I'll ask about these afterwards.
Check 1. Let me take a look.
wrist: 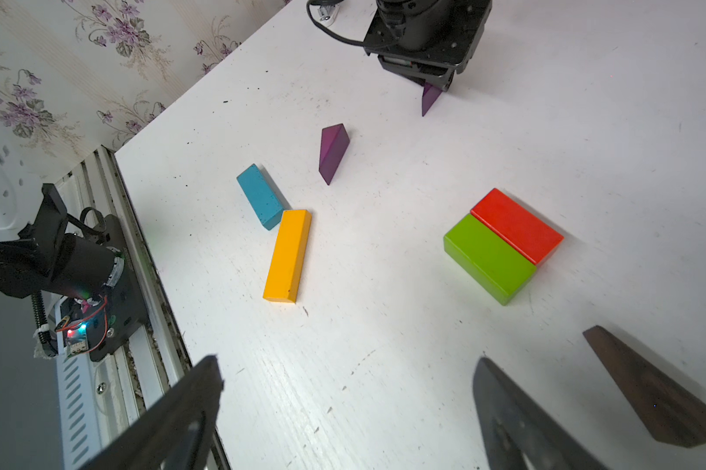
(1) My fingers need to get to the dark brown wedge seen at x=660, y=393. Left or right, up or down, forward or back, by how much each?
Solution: 17.5 cm right; 6.8 cm down; 3.9 cm forward.
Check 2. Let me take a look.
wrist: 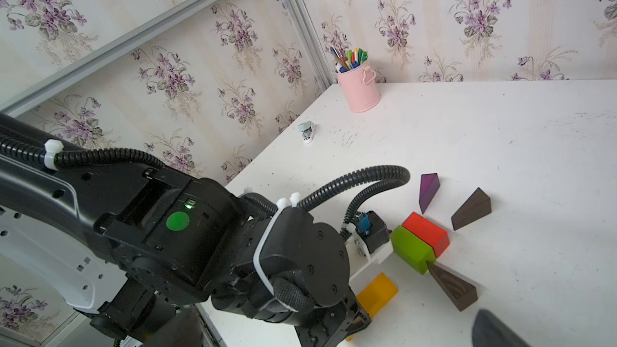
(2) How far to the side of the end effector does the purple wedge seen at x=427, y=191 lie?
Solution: 15.5 cm right.
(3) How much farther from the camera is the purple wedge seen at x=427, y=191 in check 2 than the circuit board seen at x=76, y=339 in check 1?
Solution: 11.7 cm.
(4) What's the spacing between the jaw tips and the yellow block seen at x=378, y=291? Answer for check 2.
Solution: 31.3 cm.
